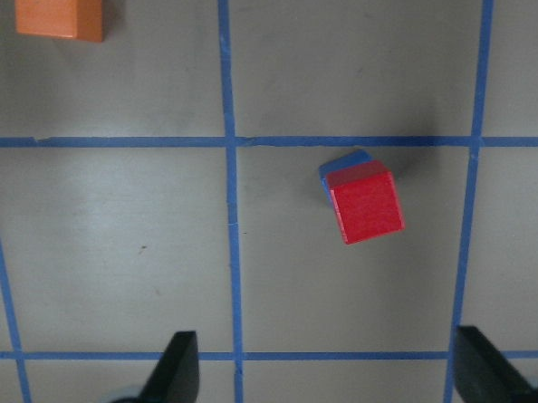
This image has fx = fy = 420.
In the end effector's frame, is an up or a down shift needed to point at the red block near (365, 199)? Up
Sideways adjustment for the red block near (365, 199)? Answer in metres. Right 0.044 metres
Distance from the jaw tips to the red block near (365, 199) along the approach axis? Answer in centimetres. Approximately 16.8 centimetres
